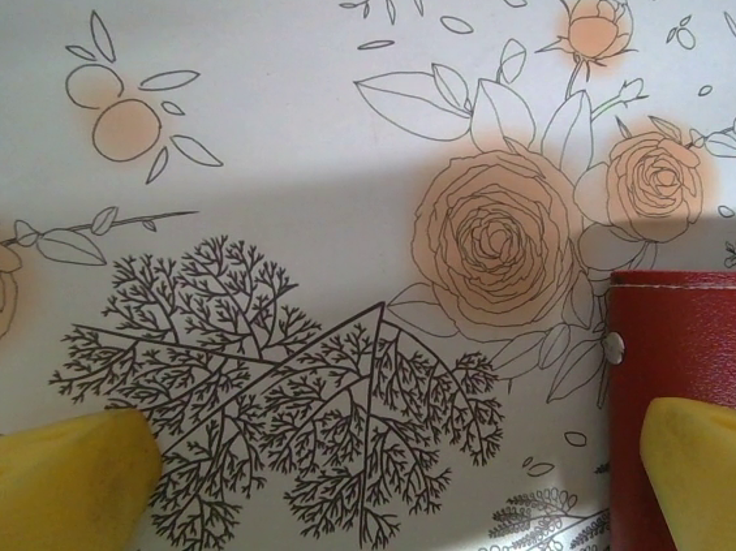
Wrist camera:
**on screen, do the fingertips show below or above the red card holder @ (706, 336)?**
below

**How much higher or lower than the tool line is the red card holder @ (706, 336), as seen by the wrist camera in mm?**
13 up

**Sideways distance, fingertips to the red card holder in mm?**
61 to the right

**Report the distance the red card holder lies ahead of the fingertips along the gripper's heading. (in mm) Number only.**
10

